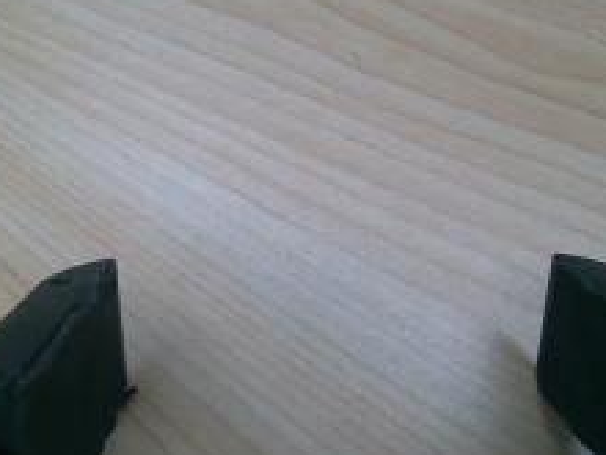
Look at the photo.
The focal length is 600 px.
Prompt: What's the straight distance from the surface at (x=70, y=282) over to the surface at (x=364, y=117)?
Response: 3.2 inches

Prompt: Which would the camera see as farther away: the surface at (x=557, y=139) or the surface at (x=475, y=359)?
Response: The surface at (x=557, y=139)

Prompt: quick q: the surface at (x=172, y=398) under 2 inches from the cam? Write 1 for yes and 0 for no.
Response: 0

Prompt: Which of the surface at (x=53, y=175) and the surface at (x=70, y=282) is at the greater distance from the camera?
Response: The surface at (x=53, y=175)

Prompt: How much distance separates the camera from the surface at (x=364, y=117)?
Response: 5.4 inches

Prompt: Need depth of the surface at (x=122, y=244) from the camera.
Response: 4.7 inches

